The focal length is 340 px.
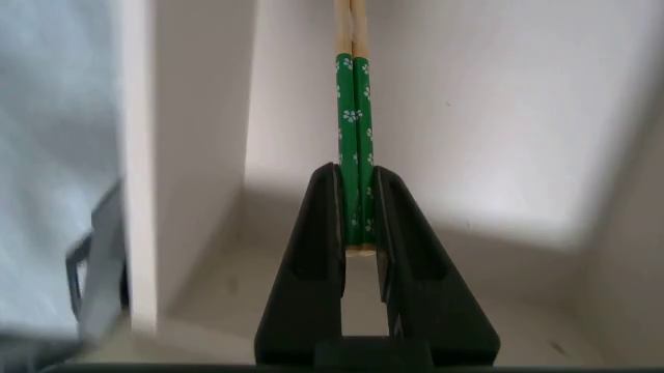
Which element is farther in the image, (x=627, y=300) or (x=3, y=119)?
(x=3, y=119)

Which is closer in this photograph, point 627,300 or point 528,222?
point 627,300

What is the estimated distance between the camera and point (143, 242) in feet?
0.778

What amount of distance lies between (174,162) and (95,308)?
0.550m

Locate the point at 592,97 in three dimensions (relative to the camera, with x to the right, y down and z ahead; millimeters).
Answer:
(220, -75, 278)

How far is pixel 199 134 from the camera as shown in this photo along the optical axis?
26.1 centimetres

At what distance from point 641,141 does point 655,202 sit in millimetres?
53

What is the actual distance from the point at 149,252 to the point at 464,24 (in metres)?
0.300

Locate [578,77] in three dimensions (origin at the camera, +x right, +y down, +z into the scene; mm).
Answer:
(204, -91, 274)

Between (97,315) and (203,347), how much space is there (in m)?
0.531

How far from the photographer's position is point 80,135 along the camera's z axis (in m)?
0.806

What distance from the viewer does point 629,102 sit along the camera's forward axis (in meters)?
0.274

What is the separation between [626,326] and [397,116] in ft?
0.775

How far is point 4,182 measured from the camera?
0.905 meters

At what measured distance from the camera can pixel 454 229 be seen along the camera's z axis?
1.099 feet

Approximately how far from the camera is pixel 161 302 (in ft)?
0.823

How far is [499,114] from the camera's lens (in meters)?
0.293

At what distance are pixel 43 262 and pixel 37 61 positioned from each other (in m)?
0.610

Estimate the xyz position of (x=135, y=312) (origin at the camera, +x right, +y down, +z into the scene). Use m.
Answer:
(-0.146, 0.094, 0.250)

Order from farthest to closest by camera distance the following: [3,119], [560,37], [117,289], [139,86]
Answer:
[3,119], [117,289], [560,37], [139,86]

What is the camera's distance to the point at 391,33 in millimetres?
281

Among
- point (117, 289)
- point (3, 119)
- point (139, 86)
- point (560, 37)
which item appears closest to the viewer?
point (139, 86)

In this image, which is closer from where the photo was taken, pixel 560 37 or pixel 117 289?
pixel 560 37
